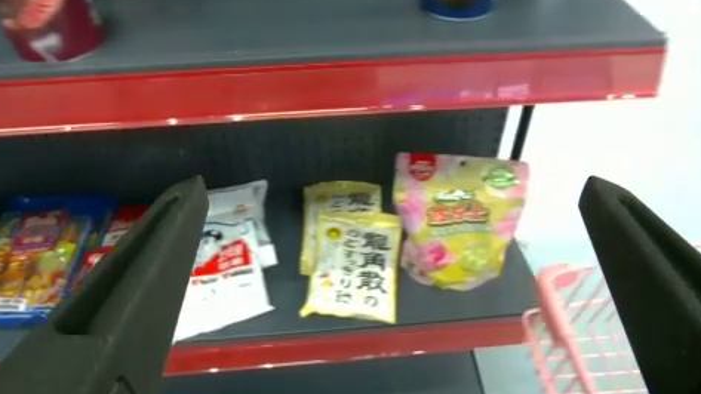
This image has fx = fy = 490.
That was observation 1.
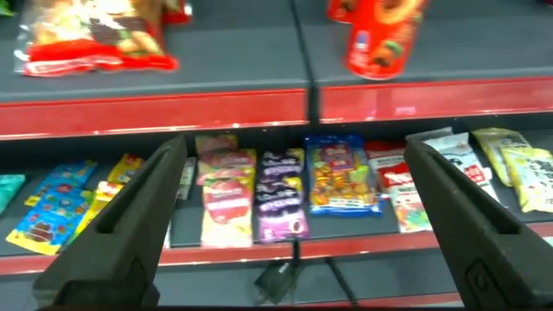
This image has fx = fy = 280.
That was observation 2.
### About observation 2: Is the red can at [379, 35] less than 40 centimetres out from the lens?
Yes

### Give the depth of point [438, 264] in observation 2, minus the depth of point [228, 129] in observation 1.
17.6 centimetres

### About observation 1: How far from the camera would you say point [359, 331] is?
67.2 centimetres

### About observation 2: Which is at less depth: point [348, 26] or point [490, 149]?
Point [348, 26]

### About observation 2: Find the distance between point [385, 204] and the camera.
67.4 centimetres

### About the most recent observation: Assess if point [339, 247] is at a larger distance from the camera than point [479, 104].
Yes

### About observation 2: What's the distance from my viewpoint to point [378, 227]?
64.3 centimetres

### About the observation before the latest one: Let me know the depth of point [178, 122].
38.3 centimetres

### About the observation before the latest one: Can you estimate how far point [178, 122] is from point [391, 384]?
80.8 centimetres

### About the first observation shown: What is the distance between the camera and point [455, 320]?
68.0 centimetres

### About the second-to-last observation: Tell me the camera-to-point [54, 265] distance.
72.8 centimetres

